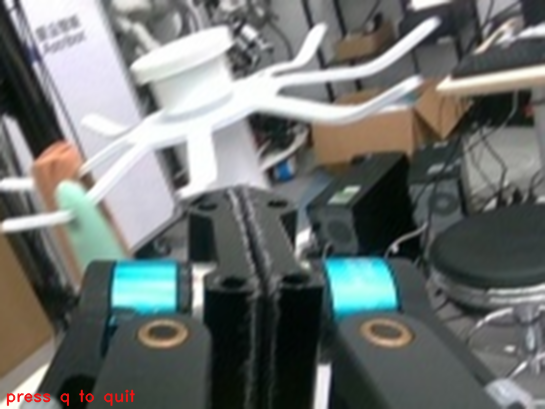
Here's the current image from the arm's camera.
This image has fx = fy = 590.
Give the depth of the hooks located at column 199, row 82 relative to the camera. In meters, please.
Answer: 0.14
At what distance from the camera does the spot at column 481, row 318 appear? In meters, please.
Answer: 1.61
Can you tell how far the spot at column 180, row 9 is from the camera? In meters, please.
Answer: 2.90
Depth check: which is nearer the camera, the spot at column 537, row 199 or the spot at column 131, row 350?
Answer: spot at column 131, row 350
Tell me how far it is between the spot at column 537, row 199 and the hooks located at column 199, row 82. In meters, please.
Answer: 2.09
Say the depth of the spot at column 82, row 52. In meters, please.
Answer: 2.37
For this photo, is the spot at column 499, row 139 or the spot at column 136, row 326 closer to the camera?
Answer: spot at column 136, row 326
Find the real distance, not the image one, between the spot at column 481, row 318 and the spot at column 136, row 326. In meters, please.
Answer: 1.66
